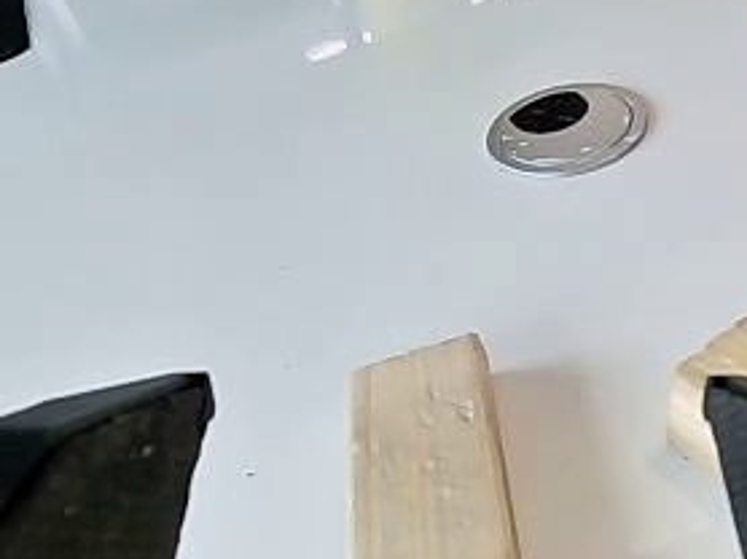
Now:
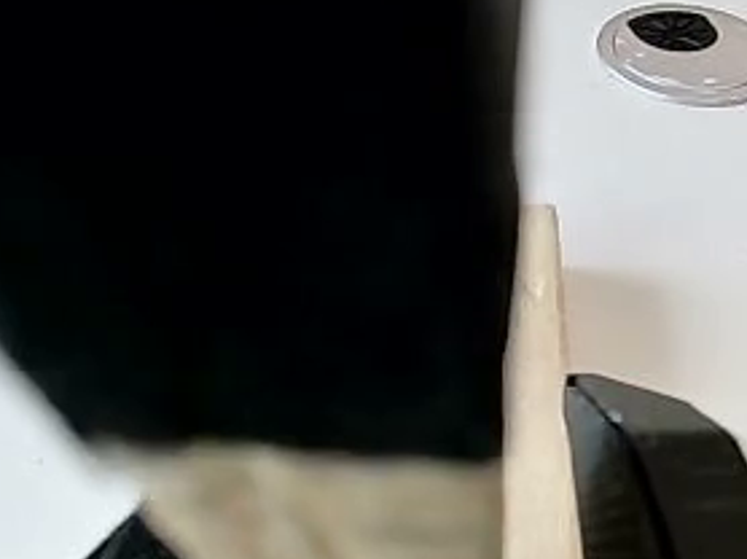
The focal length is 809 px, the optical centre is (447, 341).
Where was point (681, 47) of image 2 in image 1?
[558, 126]
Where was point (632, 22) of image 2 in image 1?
[514, 117]
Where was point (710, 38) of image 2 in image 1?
[582, 111]
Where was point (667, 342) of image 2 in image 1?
[574, 391]
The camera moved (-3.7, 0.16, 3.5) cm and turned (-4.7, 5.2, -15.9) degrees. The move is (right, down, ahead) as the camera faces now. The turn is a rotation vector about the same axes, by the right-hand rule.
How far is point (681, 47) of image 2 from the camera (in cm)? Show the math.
Same point in image 1: (558, 126)
Lens distortion: small
Without the rotation = (558, 126) rotated by (4.7, -5.2, 15.9) degrees = (551, 86)
Disparity in x = 551 - 681 = -130 px
Pixels from centre = 551 - 447 = 104 px
Depth = (focal length * move right - pixels from centre * move ahead) / disparity = (809 * (-3.7) - 104 * 3.5) / (-130) = (-2993.3 - 364) / (-130) = -3357.3 / (-130) = 25.8 cm
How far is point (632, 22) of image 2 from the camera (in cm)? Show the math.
Same point in image 1: (514, 117)
Lens distortion: small
Without the rotation = (514, 117) rotated by (4.7, -5.2, 15.9) degrees = (511, 64)
Disparity in x = 511 - 632 = -121 px
Pixels from centre = 511 - 447 = 64 px
Depth = (focal length * move right - pixels from centre * move ahead) / disparity = (809 * (-3.7) - 64 * 3.5) / (-121) = (-2993.3 - 224) / (-121) = -3217.3 / (-121) = 26.6 cm
